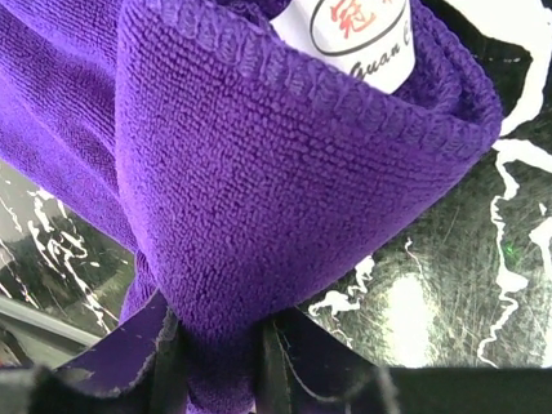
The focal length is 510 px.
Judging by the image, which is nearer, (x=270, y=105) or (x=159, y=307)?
(x=270, y=105)

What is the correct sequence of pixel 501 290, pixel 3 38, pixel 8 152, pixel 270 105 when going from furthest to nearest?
1. pixel 8 152
2. pixel 3 38
3. pixel 501 290
4. pixel 270 105

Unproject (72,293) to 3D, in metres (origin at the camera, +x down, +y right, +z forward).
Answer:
(0.051, -0.120, 0.288)

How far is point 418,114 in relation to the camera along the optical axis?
0.259 feet

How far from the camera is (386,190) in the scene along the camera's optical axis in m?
0.09

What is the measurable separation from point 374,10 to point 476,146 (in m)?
0.03

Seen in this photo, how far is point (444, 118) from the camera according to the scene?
3.20 inches

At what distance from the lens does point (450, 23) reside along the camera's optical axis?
107mm

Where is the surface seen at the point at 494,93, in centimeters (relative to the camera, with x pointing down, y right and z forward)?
(-2.2, 4.3, 10.4)

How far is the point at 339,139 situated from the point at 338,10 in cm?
3.0

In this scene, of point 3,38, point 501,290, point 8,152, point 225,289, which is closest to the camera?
point 225,289

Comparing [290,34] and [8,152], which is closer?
[290,34]

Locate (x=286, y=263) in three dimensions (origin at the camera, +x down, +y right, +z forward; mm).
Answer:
(11, 2, 99)

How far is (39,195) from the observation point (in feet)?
0.78

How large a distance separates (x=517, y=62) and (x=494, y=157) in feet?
0.07

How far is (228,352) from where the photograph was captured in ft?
0.38

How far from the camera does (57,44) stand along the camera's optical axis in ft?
0.51

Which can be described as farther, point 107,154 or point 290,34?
point 107,154

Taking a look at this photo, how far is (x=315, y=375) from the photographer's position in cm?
7.2

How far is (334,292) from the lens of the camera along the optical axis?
6.83 inches

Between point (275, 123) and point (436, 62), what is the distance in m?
0.05

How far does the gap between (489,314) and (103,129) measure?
0.436 feet
